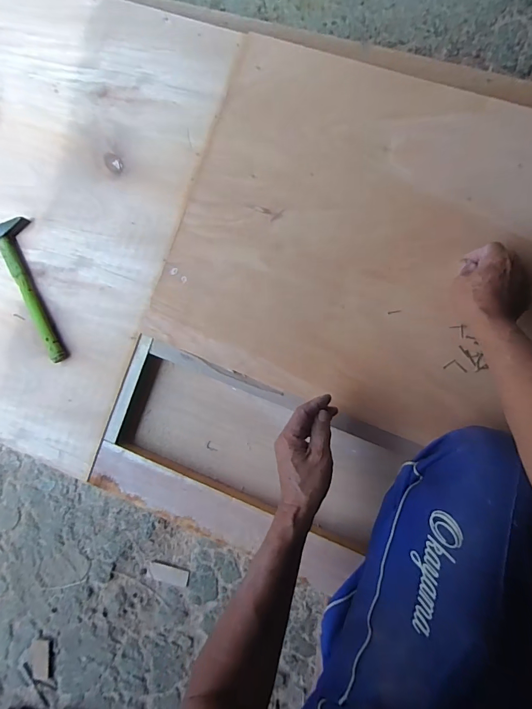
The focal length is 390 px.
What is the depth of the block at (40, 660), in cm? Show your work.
Endpoints: (39, 638), (38, 681)
True span ≈ 8.2 cm
Apparent span = sqrt((39 - 38)^2 + (681 - 638)^2) = 43 px
Depth = focal length * true span / apparent span = 390 * 8.2 / 43 = 74.4 cm
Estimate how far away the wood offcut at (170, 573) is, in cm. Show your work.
Endpoints: (147, 569), (188, 580)
True span ≈ 7.9 cm
Apparent span = sqrt((188 - 147)^2 + (580 - 569)^2) = 42 px
Depth = focal length * true span / apparent span = 390 * 7.9 / 42 = 73.4 cm
